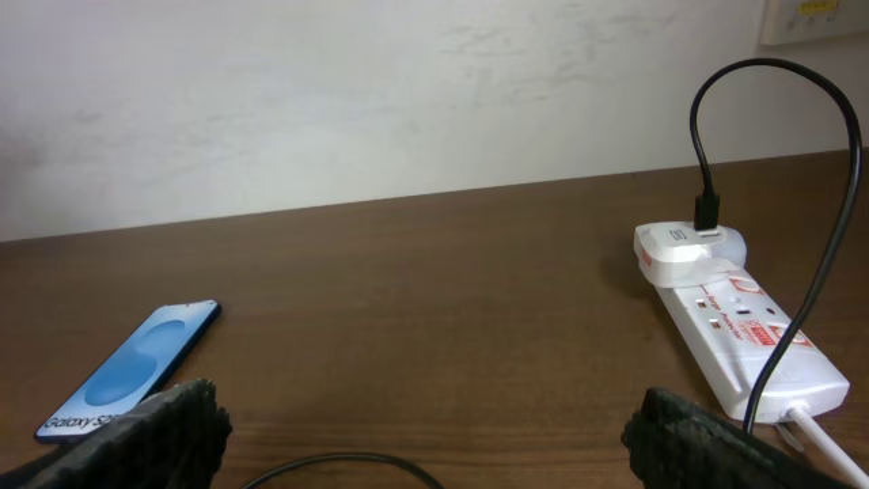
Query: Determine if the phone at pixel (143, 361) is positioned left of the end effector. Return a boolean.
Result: true
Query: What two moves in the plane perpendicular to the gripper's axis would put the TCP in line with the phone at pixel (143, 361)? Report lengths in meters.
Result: The alignment correction needed for the phone at pixel (143, 361) in the gripper's frame is 0.25 m left and 0.18 m down.
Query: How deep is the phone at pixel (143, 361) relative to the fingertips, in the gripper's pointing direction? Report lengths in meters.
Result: The axial distance from the jaws to the phone at pixel (143, 361) is 0.23 m.
